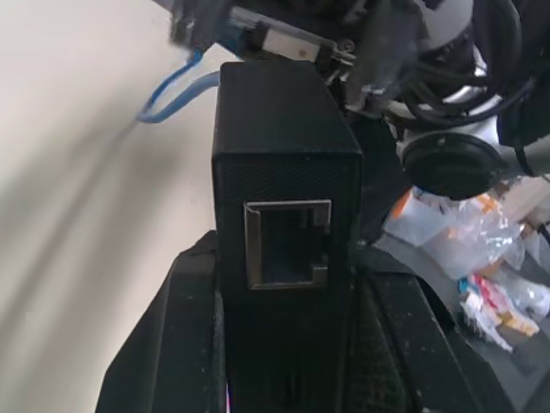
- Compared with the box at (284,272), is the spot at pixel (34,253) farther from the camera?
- Yes
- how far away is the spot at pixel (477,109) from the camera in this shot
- About 31.7cm
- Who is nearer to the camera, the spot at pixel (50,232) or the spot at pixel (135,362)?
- The spot at pixel (135,362)
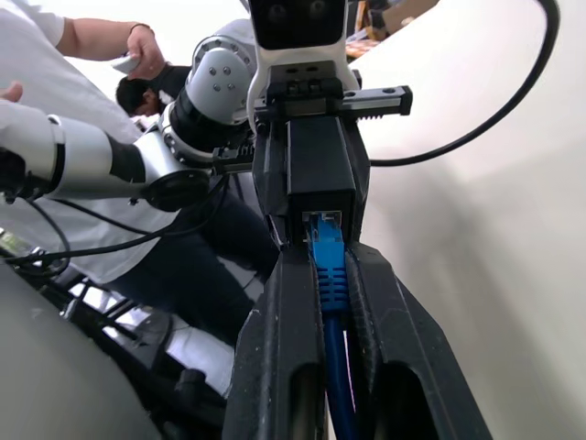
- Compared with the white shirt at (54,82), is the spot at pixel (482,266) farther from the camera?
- No
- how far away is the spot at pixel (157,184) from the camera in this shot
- About 32.3cm
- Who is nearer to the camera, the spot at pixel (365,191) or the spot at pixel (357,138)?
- The spot at pixel (365,191)
